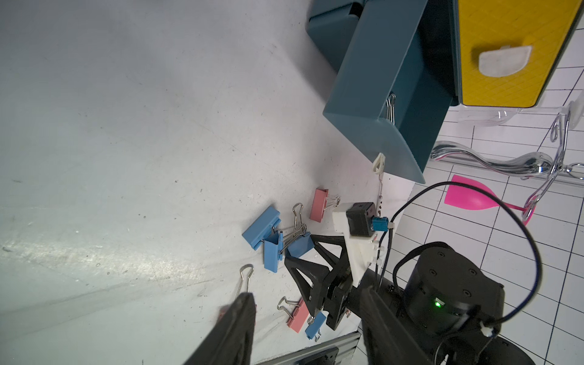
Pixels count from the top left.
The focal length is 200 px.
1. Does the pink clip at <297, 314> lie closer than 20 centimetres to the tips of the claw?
Nope.
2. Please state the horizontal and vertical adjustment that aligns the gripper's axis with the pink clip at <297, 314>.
Left: 0.9 centimetres; down: 28.6 centimetres.
